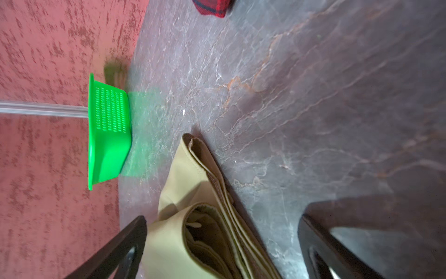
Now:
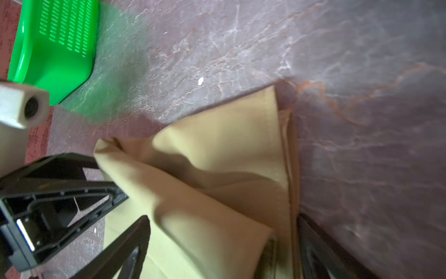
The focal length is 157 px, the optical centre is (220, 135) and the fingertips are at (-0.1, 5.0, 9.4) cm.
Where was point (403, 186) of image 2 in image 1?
[295, 117]
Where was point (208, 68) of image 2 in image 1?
[185, 101]
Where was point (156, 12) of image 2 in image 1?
[154, 82]
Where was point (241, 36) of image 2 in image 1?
[195, 72]
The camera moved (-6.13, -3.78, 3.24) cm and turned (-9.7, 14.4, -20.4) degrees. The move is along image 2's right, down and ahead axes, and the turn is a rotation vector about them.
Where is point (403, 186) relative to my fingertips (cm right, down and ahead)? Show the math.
In image 1: (295, 117)
Lens distortion: small
Corrected for the turn = (295, 117) rotated by (9.7, -14.4, 20.4) degrees = (258, 112)
Disparity in x = 258 − 403 = -145 px
Pixels from centre = 258 − 220 = 38 px
Depth = (focal length × move right − pixels from centre × move ahead) ÷ disparity = (157 × (-6.13) − 38 × 3.24) ÷ (-145) = (-962.41 − 123.12) ÷ (-145) = -1085.53 ÷ (-145) = 7.5 cm
Right of the camera = (x − centre x) × depth ÷ focal length = (403 − 220) × 7.5 ÷ 157 = 8.7 cm
Down from the camera = (y − centre y) × depth ÷ focal length = (186 − 135) × 7.5 ÷ 157 = 2.4 cm
Offset = (right, down, depth) − fingertips = (8.7, 2.4, 7.5) − (-0.1, 5.0, 9.4) = (8.8, -2.6, -1.9) cm
Between the fingers? no
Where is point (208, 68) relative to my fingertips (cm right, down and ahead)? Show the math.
In image 1: (185, 101)
Lens distortion: small
Corrected for the turn = (185, 101) rotated by (9.7, -14.4, 20.4) degrees = (159, 48)
Disparity in x = 159 − 208 = -49 px
Pixels from centre = 159 − 220 = -61 px
Depth = (focal length × move right − pixels from centre × move ahead) ÷ disparity = (157 × (-6.13) − (-61) × 3.24) ÷ (-49) = (-962.41 − (-197.64)) ÷ (-49) = -764.77 ÷ (-49) = 15.6 cm
Right of the camera ≈ -1.1 cm
Down from the camera ≈ -6.2 cm
Offset = (right, down, depth) − fingertips = (-1.1, -6.2, 15.6) − (-0.1, 5.0, 9.4) = (-1.0, -11.2, 6.2) cm
Between the fingers? no
